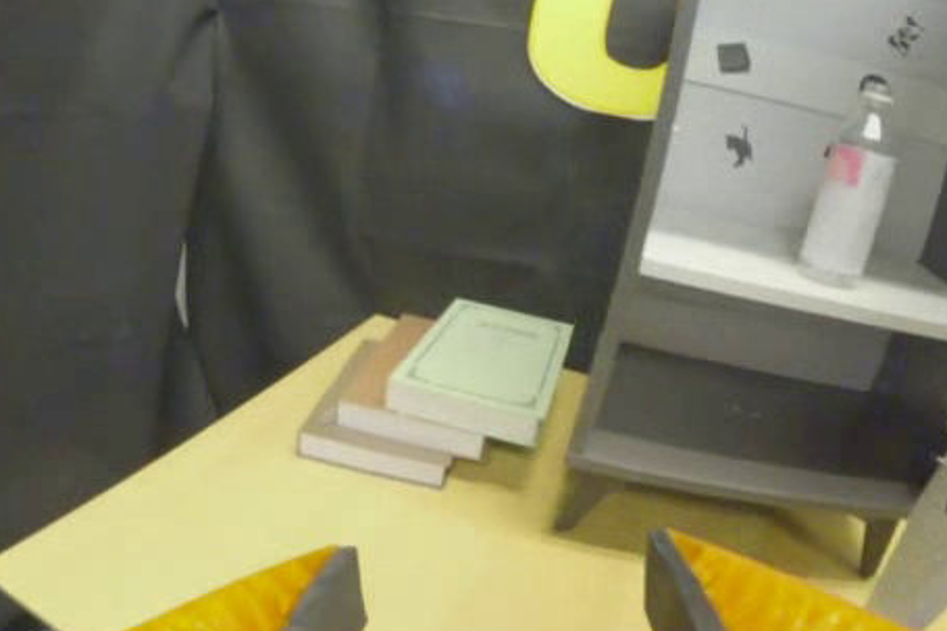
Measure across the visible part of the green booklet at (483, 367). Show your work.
Physical size ≈ 17.0 cm
Edge pixels: (416, 349), (556, 388)
Size in the image = √((556 - 416)² + (388 - 349)²) = 145 px
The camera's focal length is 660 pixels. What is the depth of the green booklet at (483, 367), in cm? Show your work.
Distance = focal length × physical size / size in the image = 660 × 17.0 / 145 = 77.4 cm
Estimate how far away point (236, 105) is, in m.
1.042
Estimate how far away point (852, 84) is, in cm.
70.0
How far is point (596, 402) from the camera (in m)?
0.552
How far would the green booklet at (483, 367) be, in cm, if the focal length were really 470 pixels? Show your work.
Distance = focal length × physical size / size in the image = 470 × 17.0 / 145 = 55.1 cm
